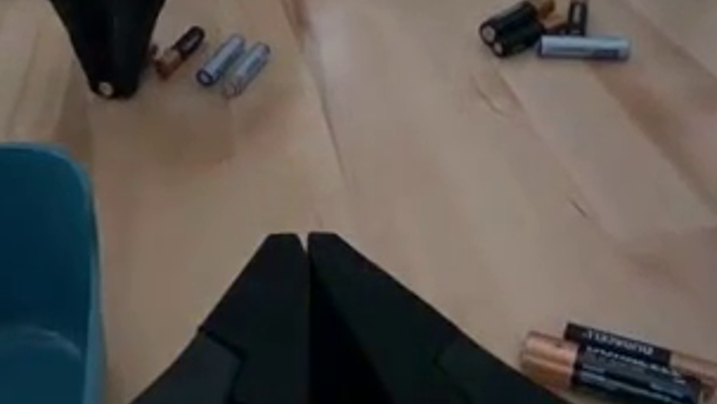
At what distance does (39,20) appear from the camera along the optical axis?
487mm

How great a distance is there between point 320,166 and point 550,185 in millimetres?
97

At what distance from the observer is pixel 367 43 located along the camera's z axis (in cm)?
43.6

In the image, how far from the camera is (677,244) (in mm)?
305

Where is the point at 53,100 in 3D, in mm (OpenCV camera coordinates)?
(-171, -56, 406)

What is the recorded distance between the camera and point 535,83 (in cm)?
39.3

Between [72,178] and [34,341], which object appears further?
[34,341]

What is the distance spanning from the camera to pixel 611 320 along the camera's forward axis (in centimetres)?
27.9

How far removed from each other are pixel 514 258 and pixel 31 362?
0.181 metres

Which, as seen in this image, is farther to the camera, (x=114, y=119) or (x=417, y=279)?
(x=114, y=119)

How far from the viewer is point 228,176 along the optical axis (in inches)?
13.69

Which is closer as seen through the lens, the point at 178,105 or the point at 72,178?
the point at 72,178

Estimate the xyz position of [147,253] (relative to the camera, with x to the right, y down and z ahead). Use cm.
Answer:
(-8.7, 2.2, 30.9)

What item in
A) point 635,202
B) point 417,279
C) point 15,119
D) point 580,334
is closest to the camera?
point 580,334

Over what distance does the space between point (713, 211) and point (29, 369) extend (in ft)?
0.858

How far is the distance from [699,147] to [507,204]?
0.090 meters

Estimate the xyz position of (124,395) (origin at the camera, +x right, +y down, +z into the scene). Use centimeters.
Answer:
(-8.0, 6.6, 25.6)

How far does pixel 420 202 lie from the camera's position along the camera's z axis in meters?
0.328

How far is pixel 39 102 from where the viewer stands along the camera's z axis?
1.328 ft

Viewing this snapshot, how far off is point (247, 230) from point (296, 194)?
30 millimetres

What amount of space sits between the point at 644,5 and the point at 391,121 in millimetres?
177

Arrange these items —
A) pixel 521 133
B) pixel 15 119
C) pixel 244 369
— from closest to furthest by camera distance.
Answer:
pixel 244 369 → pixel 521 133 → pixel 15 119

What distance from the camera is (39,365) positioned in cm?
26.3
